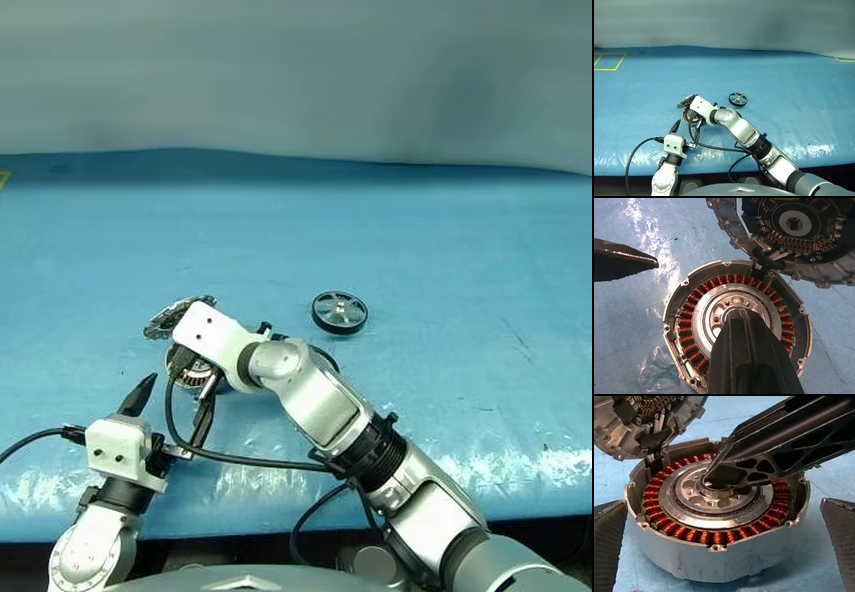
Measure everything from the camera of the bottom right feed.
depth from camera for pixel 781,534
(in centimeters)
13.7 centimeters
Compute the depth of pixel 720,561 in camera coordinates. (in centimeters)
13.1 centimeters
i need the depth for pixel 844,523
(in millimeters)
92 millimeters
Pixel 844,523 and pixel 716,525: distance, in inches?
2.7 inches
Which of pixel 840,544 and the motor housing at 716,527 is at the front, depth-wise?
Pixel 840,544
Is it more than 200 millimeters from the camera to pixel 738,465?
No
